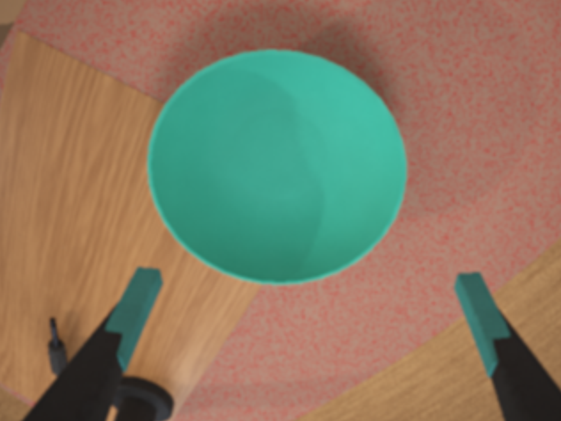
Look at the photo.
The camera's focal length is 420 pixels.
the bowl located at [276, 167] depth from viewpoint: 13.1 in
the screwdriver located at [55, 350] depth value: 17.9 in
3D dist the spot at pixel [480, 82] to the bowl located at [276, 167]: 7.0 in
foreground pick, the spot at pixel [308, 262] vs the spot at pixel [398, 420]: The spot at pixel [308, 262]
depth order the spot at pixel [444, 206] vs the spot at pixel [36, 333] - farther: The spot at pixel [36, 333]
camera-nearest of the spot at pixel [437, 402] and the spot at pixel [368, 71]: The spot at pixel [368, 71]
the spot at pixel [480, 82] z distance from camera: 11.6 in
